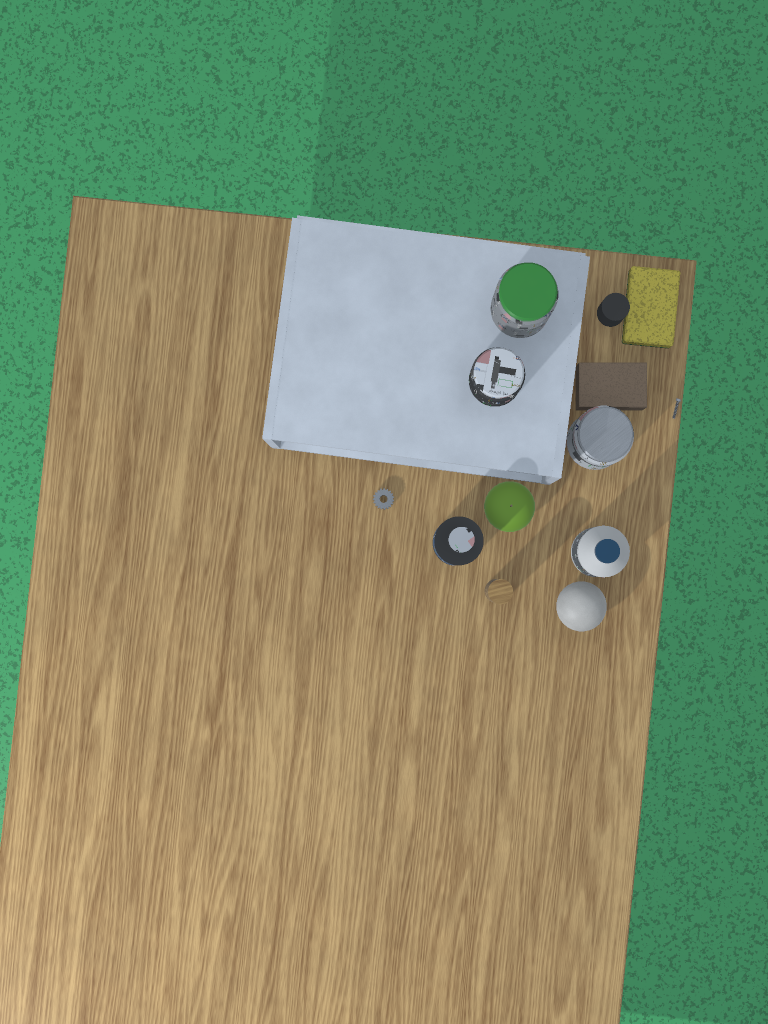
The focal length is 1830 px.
Prompt: distance from camera to the cylinder at x=613, y=309 in feet? Tell me briefly.
Response: 7.6 ft, roughly.

Prompt: At what distance from the camera does the ball at x=581, y=606 appear in feet? Tell me briefly.
Response: Maybe 7.6 ft.

Prompt: What is the depth value of the spot at pixel x=593, y=533 in feet? Answer in a sentence.
Response: It's about 7.4 ft away.

Prompt: Estimate the distance from the camera to the jar at x=524, y=300. (Unit: feet) Tell me briefly.
Response: 6.8 ft from the camera.

Prompt: is the spot at pixel x=610, y=240 nearer to camera compared to the spot at pixel x=281, y=873
Reply YES or NO.
Response: NO

Prompt: Find the real distance, not the image one, between the spot at pixel x=581, y=583 and the cylinder at x=613, y=309. (Unit: feet) Tell me briefly.
Response: Roughly 1.1 ft.

